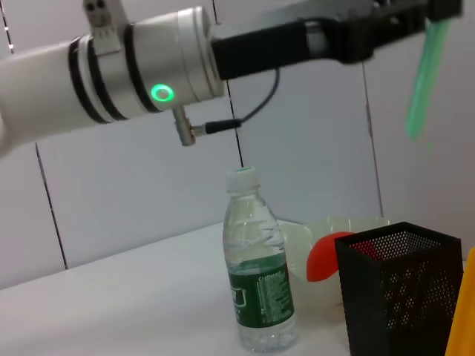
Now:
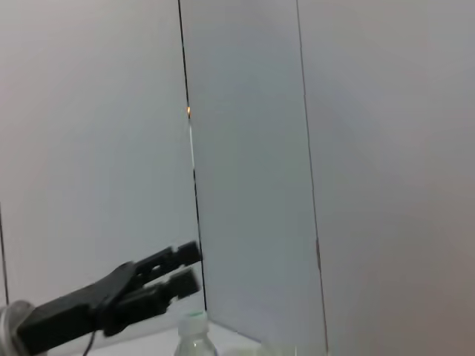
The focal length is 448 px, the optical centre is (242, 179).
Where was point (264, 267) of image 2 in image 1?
[308, 143]
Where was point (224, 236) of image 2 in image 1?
[262, 120]
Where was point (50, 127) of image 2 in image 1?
[64, 14]
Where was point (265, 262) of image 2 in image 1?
[308, 139]
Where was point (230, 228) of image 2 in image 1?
[267, 110]
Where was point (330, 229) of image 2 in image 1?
[382, 85]
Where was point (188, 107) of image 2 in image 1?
out of view
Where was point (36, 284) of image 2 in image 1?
[77, 181]
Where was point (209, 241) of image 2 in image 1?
[246, 128]
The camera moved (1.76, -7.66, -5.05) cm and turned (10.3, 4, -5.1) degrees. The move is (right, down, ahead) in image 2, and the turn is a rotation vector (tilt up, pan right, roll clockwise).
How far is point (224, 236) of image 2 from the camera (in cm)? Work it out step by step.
In image 1: (262, 120)
Lens distortion: small
Corrected for the turn = (262, 120) rotated by (-10.3, -4, 5.1) degrees = (232, 201)
Parallax in y = 201 - 236 = -35 px
Pixels from centre = 201 - 179 = 22 px
Depth = (focal length × move down - pixels from centre × move ahead) / parallax = (448 × (-7.66) - 22 × (-5.05)) / (-35) = (-3431.68 - (-111.1)) / (-35) = -3320.58 / (-35) = 94.9 cm
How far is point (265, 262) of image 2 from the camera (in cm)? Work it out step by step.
In image 1: (308, 139)
Lens distortion: small
Corrected for the turn = (308, 139) rotated by (-10.3, -4, 5.1) degrees = (276, 224)
Parallax in y = 224 - 262 = -38 px
Pixels from centre = 224 - 179 = 45 px
Depth = (focal length × move down - pixels from centre × move ahead) / parallax = (448 × (-7.66) - 45 × (-5.05)) / (-38) = (-3431.68 - (-227.25)) / (-38) = -3204.43 / (-38) = 84.3 cm
